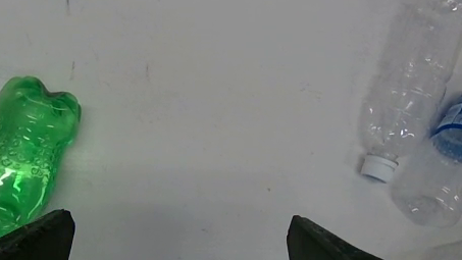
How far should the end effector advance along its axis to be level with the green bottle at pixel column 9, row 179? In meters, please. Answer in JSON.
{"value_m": 0.087}
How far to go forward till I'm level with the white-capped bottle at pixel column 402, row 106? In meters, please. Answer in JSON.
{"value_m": 0.260}
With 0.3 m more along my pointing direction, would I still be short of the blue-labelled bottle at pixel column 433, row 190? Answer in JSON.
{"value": false}
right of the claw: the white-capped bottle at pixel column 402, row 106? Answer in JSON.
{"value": true}
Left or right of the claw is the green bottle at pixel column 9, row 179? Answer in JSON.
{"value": "left"}
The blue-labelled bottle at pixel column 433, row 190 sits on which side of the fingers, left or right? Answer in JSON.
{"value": "right"}
